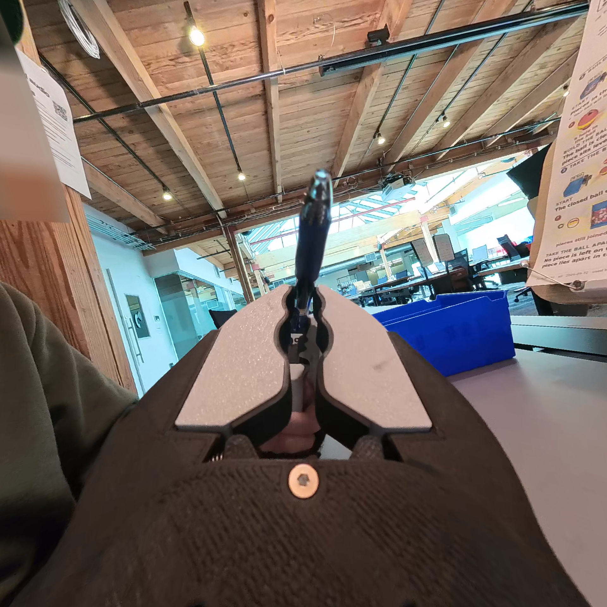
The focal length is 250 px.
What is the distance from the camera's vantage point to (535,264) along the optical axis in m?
0.310

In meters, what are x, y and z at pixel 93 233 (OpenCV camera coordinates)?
(-3.254, -1.086, 3.951)

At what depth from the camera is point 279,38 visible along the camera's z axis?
2.475 metres

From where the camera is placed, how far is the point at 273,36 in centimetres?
219.1

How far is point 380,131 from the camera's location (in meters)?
4.501

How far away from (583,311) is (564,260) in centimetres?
254.9

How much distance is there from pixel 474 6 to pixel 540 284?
4344 millimetres

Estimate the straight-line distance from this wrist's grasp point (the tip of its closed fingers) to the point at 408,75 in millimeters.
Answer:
4727

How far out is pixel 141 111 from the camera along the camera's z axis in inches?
110.16

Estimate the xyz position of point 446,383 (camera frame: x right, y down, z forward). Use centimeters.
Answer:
(4.2, 2.4, 7.5)

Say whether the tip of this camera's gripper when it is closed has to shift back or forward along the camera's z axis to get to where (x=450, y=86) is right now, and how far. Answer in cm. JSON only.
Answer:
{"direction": "forward", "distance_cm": 332.7}

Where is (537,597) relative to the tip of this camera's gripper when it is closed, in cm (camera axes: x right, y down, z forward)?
(3.4, 5.1, -10.7)

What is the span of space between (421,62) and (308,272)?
467.9 cm

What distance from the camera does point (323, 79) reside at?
3.088 meters

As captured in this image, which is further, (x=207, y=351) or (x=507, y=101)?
(x=507, y=101)

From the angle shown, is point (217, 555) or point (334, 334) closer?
point (217, 555)

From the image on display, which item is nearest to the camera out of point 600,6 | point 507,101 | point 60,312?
point 600,6

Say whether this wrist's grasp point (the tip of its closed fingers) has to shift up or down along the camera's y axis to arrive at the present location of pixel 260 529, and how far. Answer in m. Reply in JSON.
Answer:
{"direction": "down", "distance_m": 0.047}

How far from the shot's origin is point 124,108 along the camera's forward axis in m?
2.285

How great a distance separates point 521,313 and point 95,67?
16.984 ft

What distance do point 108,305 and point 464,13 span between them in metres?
4.482

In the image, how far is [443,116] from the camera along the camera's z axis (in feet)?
14.991

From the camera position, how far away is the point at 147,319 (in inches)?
189.37

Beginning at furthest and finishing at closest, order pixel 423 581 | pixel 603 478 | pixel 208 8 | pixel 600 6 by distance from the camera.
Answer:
pixel 208 8 > pixel 600 6 > pixel 603 478 > pixel 423 581

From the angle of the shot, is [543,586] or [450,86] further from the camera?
[450,86]

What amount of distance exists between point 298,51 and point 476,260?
14.592ft

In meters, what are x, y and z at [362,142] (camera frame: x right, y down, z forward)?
(1.078, -2.950, 4.655)
